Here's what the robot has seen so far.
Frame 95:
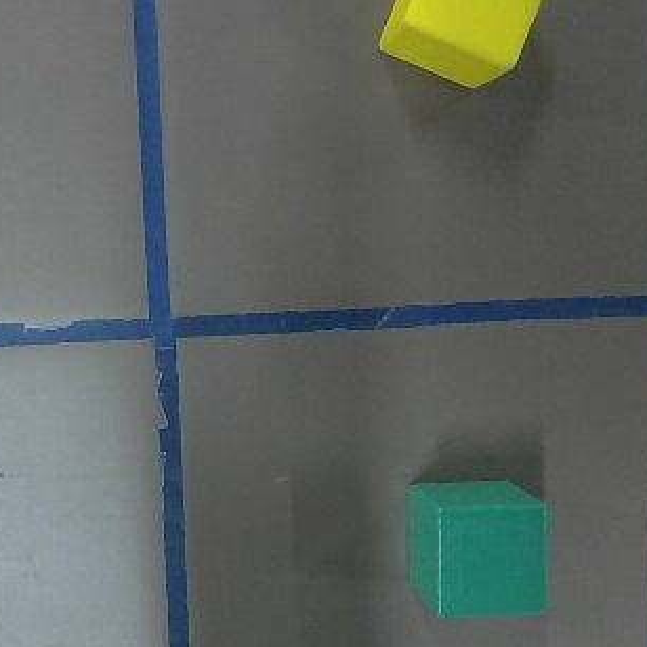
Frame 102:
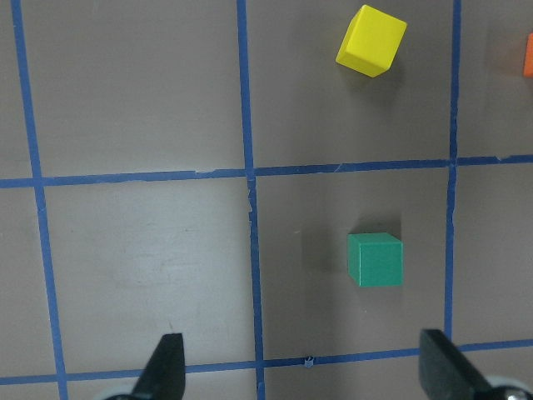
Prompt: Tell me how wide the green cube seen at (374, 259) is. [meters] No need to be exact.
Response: 0.06 metres

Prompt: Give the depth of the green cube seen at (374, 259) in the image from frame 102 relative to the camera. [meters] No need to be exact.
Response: 0.42 metres

